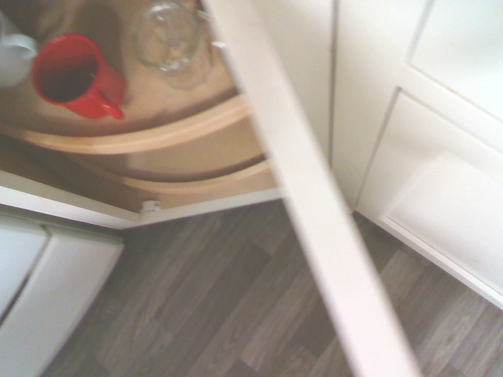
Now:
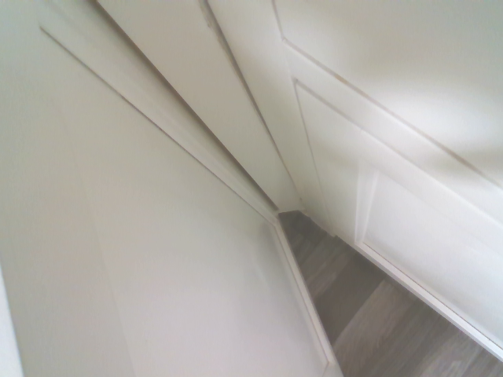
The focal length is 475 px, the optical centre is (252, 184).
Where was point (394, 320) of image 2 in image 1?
[410, 283]
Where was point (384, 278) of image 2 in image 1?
[399, 247]
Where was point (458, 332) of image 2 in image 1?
[466, 291]
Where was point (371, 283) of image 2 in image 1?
[387, 253]
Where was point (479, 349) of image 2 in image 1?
[486, 304]
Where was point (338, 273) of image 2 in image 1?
hidden
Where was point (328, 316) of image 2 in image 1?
hidden
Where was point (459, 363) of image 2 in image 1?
[468, 317]
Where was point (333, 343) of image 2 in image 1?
hidden
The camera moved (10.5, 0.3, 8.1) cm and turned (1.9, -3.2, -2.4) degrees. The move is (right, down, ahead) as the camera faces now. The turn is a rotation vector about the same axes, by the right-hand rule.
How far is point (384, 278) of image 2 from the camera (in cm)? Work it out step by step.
In image 1: (399, 247)
Lens distortion: small
With the camera's turn undone = (399, 247) rotated by (-1.9, 3.2, 2.4) degrees = (426, 271)
Disparity in x = 426 - 384 = 42 px
Pixels from centre = 426 - 252 = 174 px
Depth = (focal length · move right - pixels from centre · move ahead) / disparity = (475 · 10.5 - 174 · 8.1) / 42 = (4987.5 - 1409.4) / 42 = 3578.1 / 42 = 85.2 cm
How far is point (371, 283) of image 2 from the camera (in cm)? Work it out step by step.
In image 1: (387, 253)
Lens distortion: small
With the camera's turn undone = (387, 253) rotated by (-1.9, 3.2, 2.4) degrees = (414, 277)
Disparity in x = 414 - 371 = 43 px
Pixels from centre = 414 - 252 = 162 px
Depth = (focal length · move right - pixels from centre · move ahead) / disparity = (475 · 10.5 - 162 · 8.1) / 43 = (4987.5 - 1312.2) / 43 = 3675.3 / 43 = 85.5 cm
